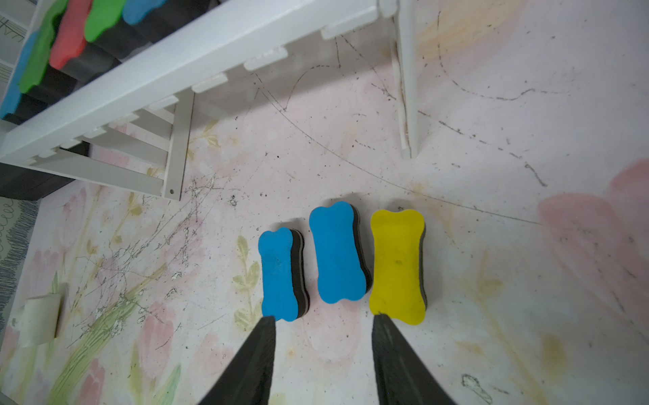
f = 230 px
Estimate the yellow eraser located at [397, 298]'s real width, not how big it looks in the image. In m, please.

roughly 0.032 m

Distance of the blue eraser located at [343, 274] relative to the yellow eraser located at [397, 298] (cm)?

It comes to 4.0 cm.

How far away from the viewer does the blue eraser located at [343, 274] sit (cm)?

That's 17.1 cm.

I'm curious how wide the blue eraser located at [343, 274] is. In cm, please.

Looks like 3.6 cm.

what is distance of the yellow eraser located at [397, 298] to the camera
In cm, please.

It's about 15.2 cm away.

